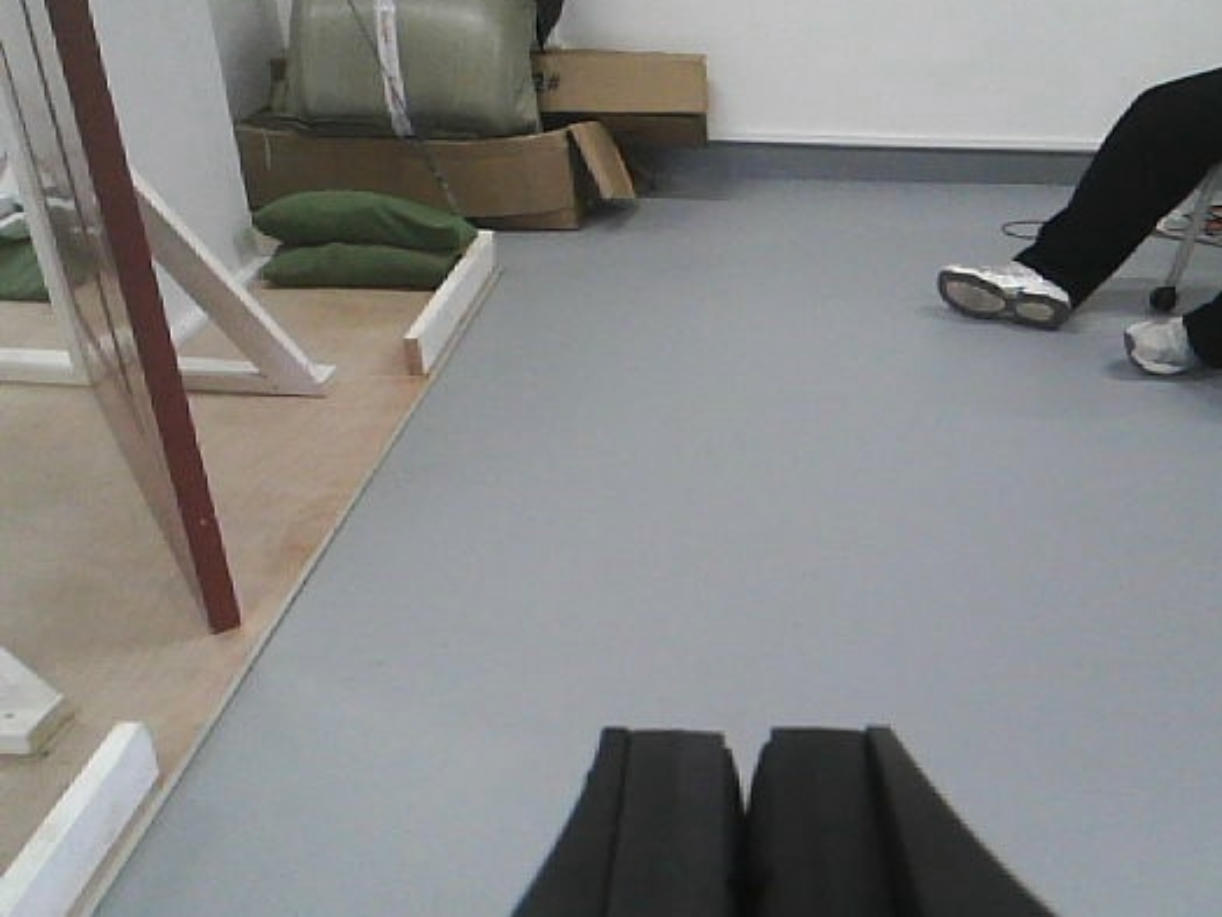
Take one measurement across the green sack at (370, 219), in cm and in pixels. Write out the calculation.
Real size: about 47.3 cm
Edges: (255, 213), (472, 225)
Size in pixels = sqrt((472 - 255)^2 + (225 - 213)^2) = 217 px
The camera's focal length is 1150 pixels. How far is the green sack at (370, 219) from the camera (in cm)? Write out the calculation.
Distance = focal length * real size / size in pixels = 1150 * 47.3 / 217 = 250.7 cm
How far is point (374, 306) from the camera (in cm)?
255.8
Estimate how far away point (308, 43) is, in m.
2.85
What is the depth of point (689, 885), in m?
0.11
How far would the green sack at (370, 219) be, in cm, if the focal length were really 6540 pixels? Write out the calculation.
Distance = focal length * real size / size in pixels = 6540 * 47.3 / 217 = 1425.5 cm
